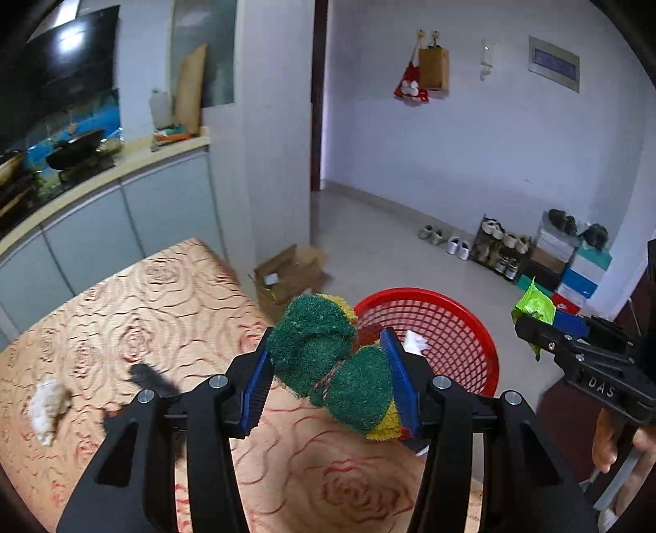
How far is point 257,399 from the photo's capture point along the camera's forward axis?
7.7 cm

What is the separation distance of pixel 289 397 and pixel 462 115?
186.3cm

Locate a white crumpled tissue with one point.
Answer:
[46,404]

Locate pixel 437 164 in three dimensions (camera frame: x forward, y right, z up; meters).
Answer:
(1.619, 0.807, 0.795)

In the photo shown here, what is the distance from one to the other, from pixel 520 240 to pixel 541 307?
1605 millimetres

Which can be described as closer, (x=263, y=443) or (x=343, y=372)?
(x=343, y=372)

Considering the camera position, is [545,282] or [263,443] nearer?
[263,443]

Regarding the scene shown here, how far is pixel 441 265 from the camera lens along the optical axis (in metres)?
1.518

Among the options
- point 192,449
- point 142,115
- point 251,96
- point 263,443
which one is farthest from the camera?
point 142,115

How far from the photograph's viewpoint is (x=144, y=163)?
2.210 feet

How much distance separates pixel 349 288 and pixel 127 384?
1.184 meters

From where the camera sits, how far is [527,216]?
4.305 feet

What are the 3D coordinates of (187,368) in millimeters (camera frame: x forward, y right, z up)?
(227, -150, -103)

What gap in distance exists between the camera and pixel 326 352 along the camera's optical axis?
0.097 m

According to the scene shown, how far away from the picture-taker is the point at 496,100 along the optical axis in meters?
1.070

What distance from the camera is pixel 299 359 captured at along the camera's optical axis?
97 mm

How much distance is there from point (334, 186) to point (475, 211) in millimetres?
1321

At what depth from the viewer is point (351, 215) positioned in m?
1.970
